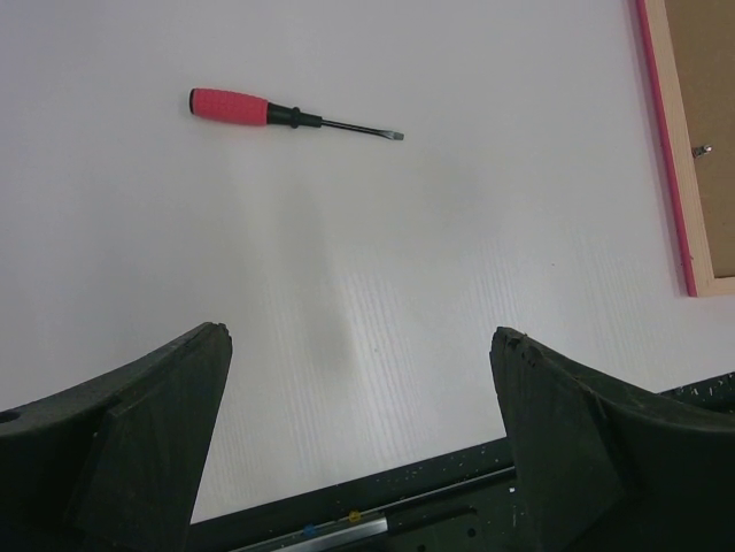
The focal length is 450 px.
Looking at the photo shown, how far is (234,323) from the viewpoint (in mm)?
333

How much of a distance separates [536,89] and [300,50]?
0.655ft

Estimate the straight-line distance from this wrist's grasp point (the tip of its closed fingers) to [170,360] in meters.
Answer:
0.061

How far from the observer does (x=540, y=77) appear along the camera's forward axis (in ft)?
1.252

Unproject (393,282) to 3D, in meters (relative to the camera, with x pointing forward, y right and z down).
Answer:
(0.352, 0.019, 0.003)

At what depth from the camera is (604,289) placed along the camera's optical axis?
0.378m

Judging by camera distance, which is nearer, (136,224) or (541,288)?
(136,224)

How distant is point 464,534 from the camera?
34.5 cm

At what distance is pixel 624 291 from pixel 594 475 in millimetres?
347

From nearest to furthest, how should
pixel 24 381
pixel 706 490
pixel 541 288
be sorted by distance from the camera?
pixel 706 490 → pixel 24 381 → pixel 541 288

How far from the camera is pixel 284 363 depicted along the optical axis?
336mm

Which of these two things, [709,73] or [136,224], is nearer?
[136,224]

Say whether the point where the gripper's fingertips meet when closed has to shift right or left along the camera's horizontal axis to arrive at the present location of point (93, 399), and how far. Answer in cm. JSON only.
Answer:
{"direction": "left", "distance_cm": 4.8}

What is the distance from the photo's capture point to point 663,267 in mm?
387

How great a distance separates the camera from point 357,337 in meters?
0.345

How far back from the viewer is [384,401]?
0.345m

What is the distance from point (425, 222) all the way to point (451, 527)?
237mm

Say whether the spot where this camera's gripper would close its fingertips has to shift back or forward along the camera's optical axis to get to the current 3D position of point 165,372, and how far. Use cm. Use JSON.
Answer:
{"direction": "back", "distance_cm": 4.8}

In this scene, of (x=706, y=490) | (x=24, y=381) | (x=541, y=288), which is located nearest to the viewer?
(x=706, y=490)

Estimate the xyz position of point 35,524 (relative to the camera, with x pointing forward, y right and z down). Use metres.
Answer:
(0.064, -0.048, 0.035)

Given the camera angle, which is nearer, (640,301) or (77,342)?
(77,342)

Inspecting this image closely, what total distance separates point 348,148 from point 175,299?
173mm

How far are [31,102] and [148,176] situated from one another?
0.315 ft

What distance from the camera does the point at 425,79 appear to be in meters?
0.367

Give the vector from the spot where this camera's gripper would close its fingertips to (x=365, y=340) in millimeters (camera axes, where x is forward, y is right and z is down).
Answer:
(197, 1, 30)

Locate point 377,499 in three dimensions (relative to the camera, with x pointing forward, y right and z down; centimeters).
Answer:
(34.0, 0.7, 16.7)

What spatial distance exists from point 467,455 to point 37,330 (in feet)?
1.080
